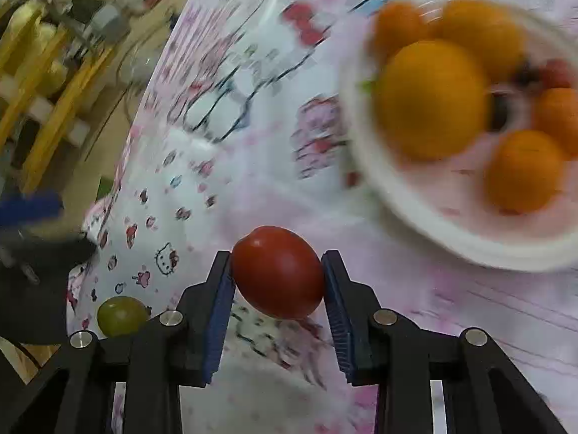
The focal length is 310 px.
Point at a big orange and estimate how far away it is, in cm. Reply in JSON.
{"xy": [430, 100], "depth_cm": 12.7}
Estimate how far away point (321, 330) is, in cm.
14.6
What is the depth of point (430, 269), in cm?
13.9
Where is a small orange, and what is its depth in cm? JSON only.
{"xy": [525, 168], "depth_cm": 11.3}
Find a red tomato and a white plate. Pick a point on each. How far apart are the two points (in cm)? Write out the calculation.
Red tomato: at (278, 272), depth ≈ 11.0 cm
White plate: at (442, 202), depth ≈ 14.5 cm
Gap across the image ≈ 8.8 cm
Depth gap = 14.5 - 11.0 = 3.5 cm
Distance = √(gap across the image² + depth gap²) = √(8.8² + 3.5²) = 9.5 cm
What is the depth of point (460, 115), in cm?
12.5
